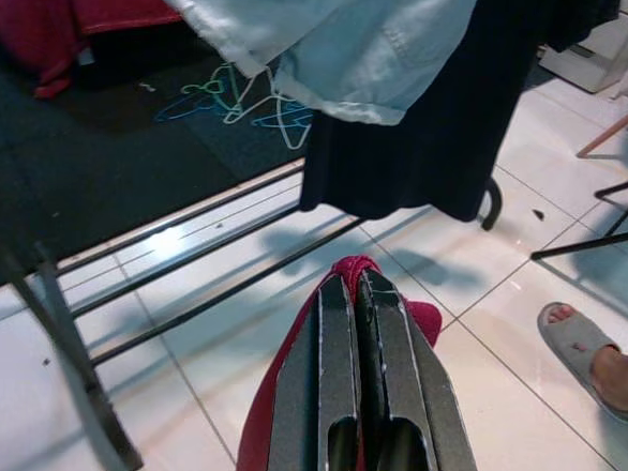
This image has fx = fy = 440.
How far from the camera would you say point column 195, row 202 is, in centimeters? Answer in a sentence.
It's about 117.9 centimetres away.
Tell me how far it is between point column 513, row 221 and point column 195, row 202. [centimeters] Answer in a sentence.
My estimate is 89.7 centimetres.
Roughly how much farther back than point column 421, row 336 is point column 513, row 221, in centimeters? Answer in a sentence.
Point column 513, row 221 is 115.8 centimetres farther back.
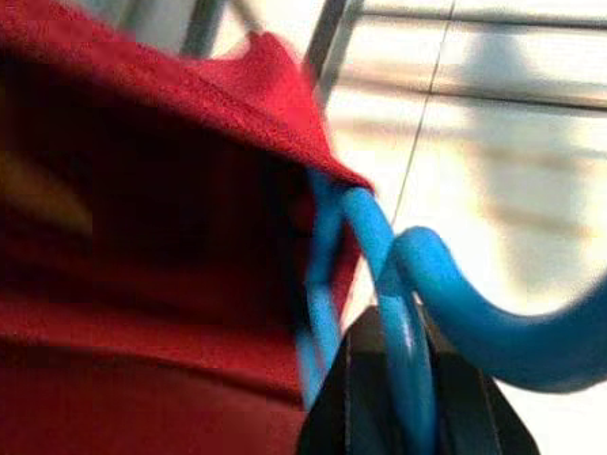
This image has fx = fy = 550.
How far from the camera would you say point column 401, row 133 is, in centimeters? Answer in a sentence.
It's about 85.6 centimetres away.
Tell me how far it is between point column 488, row 435 and point column 393, row 393. [centimeters] Answer in a sentence.
My estimate is 1.3 centimetres.
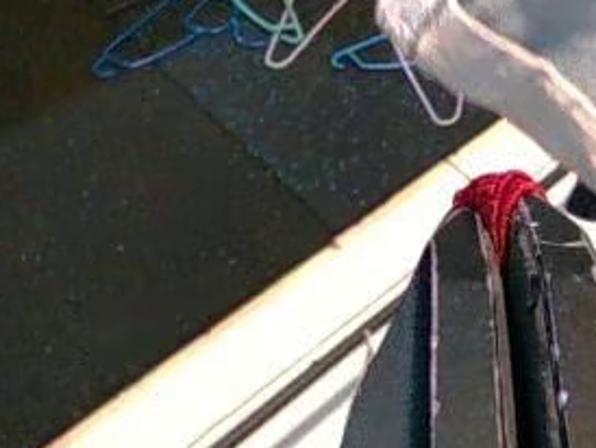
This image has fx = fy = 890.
How far from the camera would you say point column 172, row 46 is, in centimeters? Answer in a sentence.
It's about 122.6 centimetres away.
Tell me how far it is between point column 333, row 257 and point column 222, row 359. [centimeters] Answer in a sentence.
My estimate is 16.8 centimetres.
